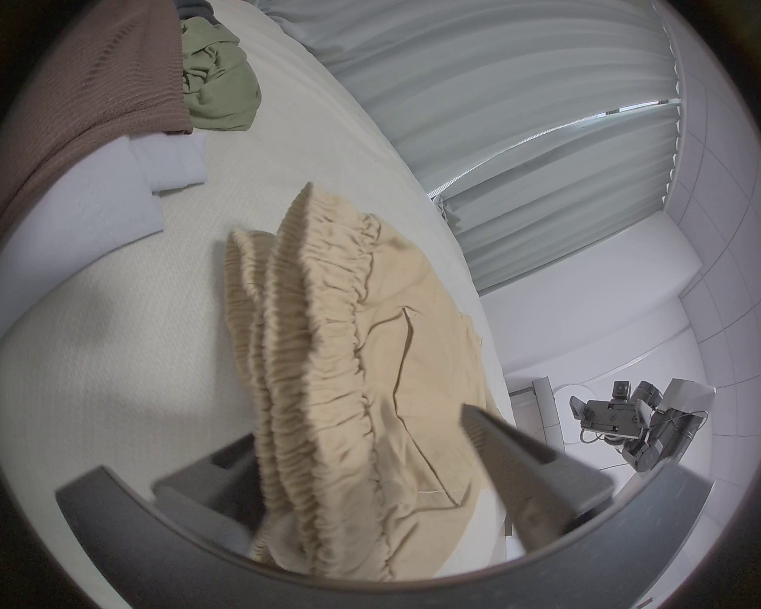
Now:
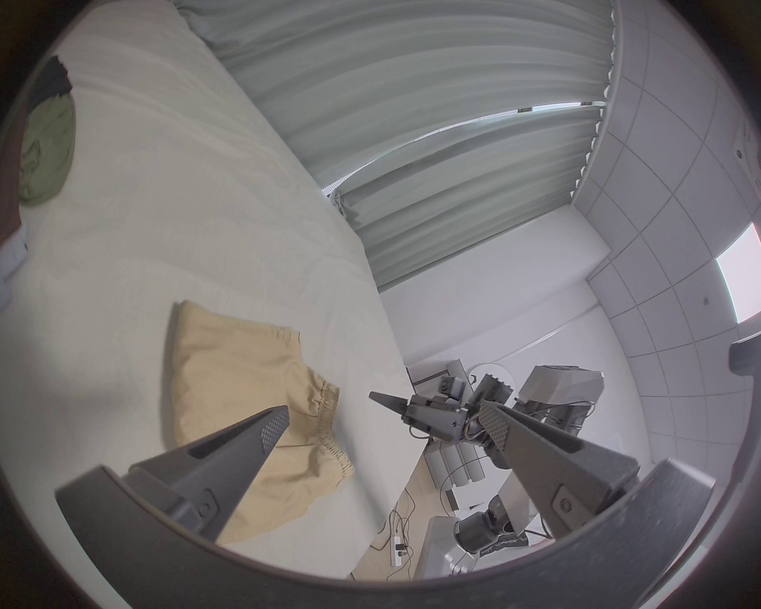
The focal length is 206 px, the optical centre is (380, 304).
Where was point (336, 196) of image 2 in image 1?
[439, 201]
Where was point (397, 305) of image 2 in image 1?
[489, 314]
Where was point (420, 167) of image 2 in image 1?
[523, 172]
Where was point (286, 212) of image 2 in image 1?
[422, 213]
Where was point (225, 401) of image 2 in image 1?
[456, 396]
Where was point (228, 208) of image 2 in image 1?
[396, 203]
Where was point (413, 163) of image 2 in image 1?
[516, 168]
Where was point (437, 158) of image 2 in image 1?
[539, 162]
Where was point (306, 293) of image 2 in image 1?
[454, 294]
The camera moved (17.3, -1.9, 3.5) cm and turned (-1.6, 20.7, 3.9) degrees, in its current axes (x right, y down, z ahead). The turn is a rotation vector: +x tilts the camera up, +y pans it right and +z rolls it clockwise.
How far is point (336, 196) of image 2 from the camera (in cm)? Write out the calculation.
In image 1: (439, 201)
Lens distortion: too large to triangulate
Depth ≈ 122.6 cm
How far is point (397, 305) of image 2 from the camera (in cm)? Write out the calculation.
In image 1: (489, 314)
Lens distortion: too large to triangulate
Depth ≈ 224.8 cm
